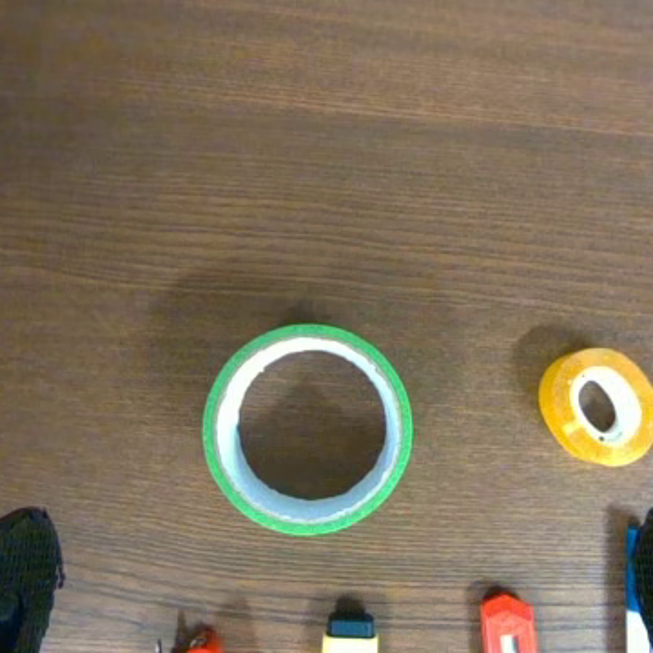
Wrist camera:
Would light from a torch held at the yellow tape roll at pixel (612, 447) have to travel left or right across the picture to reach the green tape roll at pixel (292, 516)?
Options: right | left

left

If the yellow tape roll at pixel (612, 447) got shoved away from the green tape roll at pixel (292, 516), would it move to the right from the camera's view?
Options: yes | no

yes

